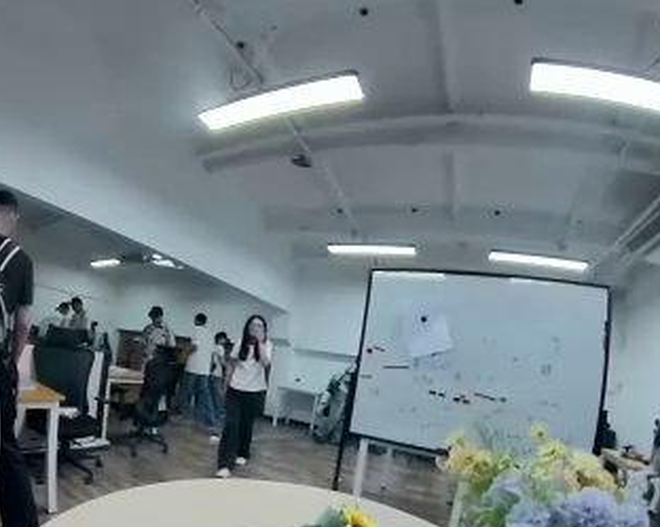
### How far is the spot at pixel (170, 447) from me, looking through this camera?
approx. 8.5 ft

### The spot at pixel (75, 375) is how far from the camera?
approx. 6.5 ft

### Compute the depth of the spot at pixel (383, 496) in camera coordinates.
approx. 7.5 ft

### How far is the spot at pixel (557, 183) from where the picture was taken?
approx. 10.1 ft

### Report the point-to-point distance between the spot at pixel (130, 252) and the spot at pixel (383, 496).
approx. 16.8 ft

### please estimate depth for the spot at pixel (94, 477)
approx. 5.3 ft

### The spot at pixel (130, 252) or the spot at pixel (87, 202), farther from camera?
the spot at pixel (130, 252)

